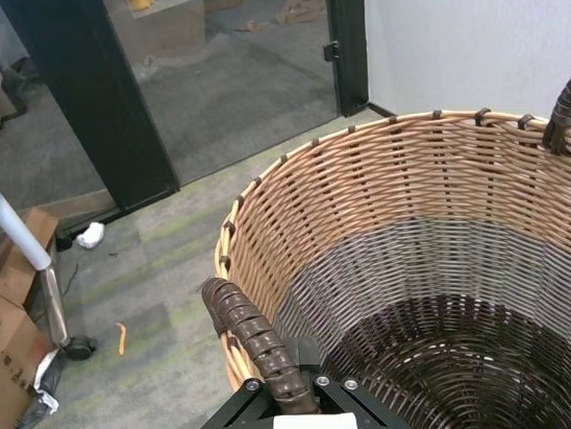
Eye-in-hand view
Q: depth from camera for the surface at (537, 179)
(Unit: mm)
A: About 223 mm
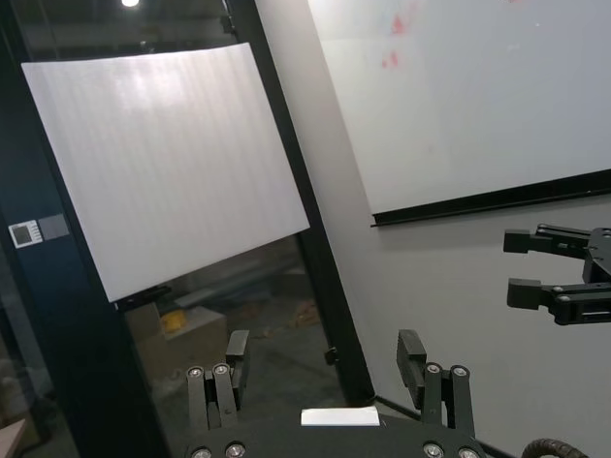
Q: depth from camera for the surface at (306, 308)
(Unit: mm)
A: About 1960 mm
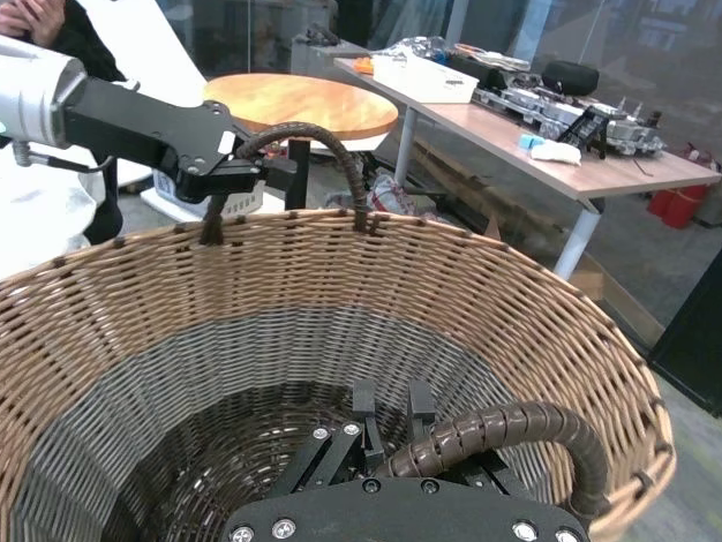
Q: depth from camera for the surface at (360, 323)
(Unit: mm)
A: About 424 mm
